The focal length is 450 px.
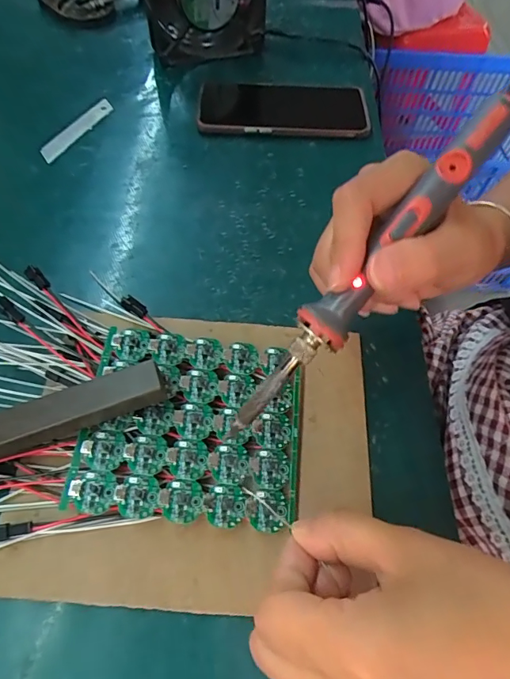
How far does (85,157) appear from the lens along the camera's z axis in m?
0.408

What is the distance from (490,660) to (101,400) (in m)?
0.193

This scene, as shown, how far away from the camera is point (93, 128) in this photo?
1.411ft

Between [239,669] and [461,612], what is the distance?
0.113 metres

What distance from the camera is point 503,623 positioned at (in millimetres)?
148

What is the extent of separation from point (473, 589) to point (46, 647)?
0.189 meters

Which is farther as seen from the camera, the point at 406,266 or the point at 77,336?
the point at 77,336

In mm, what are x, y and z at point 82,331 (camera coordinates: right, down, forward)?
(-108, -5, 284)

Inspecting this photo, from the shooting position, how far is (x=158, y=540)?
0.234 m

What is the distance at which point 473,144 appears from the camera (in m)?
0.199

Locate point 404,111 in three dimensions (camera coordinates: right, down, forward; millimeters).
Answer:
(418, -637, 1269)

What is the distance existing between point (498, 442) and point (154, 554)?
0.223 meters

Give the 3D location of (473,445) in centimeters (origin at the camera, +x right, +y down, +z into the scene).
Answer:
(15.0, 7.2, 31.0)

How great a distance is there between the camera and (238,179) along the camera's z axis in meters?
0.396

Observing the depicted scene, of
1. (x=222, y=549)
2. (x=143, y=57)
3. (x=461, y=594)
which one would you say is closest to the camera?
(x=461, y=594)

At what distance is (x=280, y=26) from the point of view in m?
0.530

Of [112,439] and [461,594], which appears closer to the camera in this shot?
[461,594]

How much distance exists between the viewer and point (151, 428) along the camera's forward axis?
25.2 cm

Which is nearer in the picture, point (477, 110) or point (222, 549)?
point (222, 549)

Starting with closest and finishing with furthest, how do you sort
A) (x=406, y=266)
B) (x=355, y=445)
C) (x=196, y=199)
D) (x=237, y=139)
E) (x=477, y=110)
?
(x=406, y=266) < (x=355, y=445) < (x=196, y=199) < (x=237, y=139) < (x=477, y=110)

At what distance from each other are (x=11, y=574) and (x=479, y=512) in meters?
0.276

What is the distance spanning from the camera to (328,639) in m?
0.148

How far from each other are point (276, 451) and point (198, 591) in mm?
79
